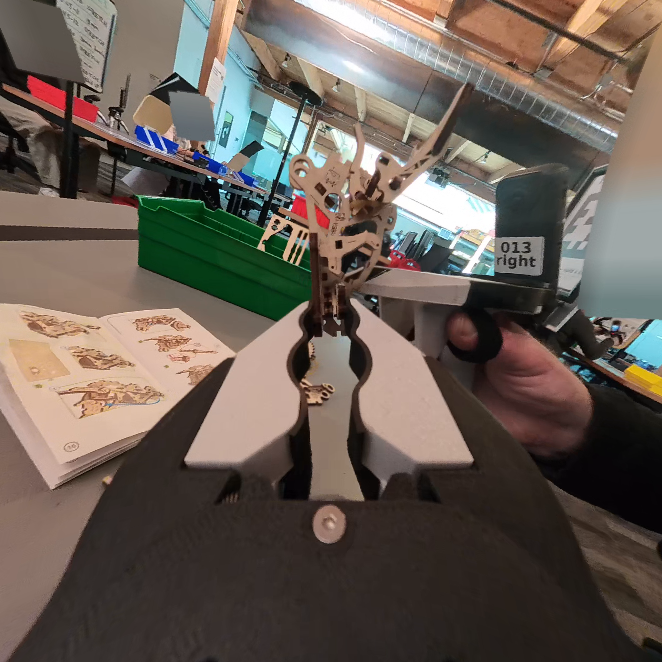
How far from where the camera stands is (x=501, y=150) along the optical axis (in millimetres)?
3510

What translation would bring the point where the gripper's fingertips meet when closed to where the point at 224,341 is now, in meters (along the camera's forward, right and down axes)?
(0.197, -0.134, 0.029)

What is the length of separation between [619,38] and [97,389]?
4.851 m

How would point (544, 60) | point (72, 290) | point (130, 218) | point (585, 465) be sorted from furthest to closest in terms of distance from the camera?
point (544, 60), point (130, 218), point (72, 290), point (585, 465)

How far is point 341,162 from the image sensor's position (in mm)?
123

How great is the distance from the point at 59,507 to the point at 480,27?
4793 mm

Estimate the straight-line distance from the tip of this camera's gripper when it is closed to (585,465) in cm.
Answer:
20.5

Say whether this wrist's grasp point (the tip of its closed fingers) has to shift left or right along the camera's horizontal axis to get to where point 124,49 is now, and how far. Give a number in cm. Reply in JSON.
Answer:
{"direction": "left", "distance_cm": 368.9}

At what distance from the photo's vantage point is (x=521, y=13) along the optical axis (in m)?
2.341

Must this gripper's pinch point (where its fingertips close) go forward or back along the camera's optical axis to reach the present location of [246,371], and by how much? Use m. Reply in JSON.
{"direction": "back", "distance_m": 0.064}

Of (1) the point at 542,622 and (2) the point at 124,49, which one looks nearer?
(1) the point at 542,622

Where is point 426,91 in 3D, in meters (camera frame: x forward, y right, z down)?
(3.423, 1.179, -2.947)

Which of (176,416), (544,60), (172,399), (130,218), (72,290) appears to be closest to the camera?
(176,416)

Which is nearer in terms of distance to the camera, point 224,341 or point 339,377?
point 224,341

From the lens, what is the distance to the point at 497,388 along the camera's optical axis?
20.0 centimetres

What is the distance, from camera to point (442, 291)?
0.157 meters

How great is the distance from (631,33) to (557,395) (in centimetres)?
462.1

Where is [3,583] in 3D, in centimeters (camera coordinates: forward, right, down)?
(11.9, -14.0, 10.8)

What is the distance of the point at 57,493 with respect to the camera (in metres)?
0.152

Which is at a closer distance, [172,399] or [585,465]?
[585,465]

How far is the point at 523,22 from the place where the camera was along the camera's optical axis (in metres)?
2.861

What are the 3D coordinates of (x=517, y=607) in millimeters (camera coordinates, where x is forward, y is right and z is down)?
(40, 27, 40)

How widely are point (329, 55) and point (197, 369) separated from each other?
186.69 inches

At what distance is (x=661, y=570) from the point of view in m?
1.465

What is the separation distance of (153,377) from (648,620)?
2.046 metres

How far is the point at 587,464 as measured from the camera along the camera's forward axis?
0.614 feet

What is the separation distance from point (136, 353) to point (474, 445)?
29.3 centimetres
